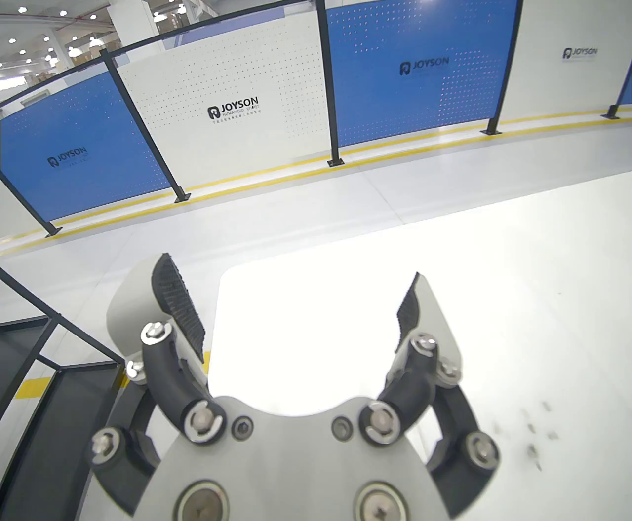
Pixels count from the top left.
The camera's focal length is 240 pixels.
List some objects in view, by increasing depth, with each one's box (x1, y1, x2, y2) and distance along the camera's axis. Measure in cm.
1. blue partition panel: [163, 7, 285, 49], 146.1 cm
2. blue partition panel: [327, 0, 517, 146], 169.2 cm
3. white partition panel: [118, 11, 330, 187], 175.6 cm
4. blue partition panel: [0, 73, 169, 221], 178.2 cm

